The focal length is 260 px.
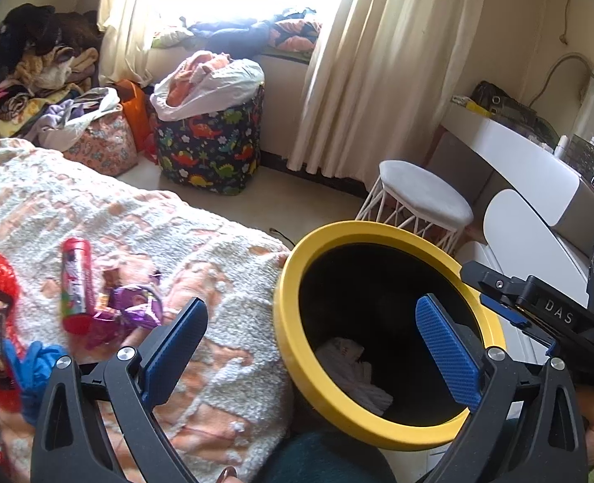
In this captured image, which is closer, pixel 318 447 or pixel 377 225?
pixel 318 447

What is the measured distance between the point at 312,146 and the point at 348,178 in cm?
29.1

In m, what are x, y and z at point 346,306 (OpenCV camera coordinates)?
(0.072, 0.096, 0.367)

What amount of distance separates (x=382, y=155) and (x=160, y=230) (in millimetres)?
1193

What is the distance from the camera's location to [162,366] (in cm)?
7.1

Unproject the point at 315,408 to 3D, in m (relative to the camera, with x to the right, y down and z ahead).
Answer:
(0.011, 0.117, 0.153)

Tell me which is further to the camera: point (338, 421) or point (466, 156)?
point (466, 156)

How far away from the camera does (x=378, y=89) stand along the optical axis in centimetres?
101.0

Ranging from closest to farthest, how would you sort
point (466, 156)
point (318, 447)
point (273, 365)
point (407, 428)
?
1. point (407, 428)
2. point (318, 447)
3. point (273, 365)
4. point (466, 156)

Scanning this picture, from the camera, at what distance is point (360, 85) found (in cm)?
99.2

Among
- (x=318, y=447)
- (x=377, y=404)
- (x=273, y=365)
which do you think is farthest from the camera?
(x=377, y=404)

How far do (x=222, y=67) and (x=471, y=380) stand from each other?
1.157 metres

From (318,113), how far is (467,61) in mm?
832

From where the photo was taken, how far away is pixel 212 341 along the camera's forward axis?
0.625ft

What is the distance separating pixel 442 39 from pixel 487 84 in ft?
1.110

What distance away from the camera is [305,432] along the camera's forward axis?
0.621 feet

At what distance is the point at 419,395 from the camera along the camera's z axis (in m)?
0.276

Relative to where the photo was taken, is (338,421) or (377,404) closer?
(338,421)

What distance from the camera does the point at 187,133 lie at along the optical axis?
93.0 cm

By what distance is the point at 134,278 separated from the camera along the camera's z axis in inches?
7.98

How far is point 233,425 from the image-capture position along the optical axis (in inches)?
5.94

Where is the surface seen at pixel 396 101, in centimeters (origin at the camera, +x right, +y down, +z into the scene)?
(46.3, -65.7, 101.6)

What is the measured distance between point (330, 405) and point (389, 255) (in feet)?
0.763
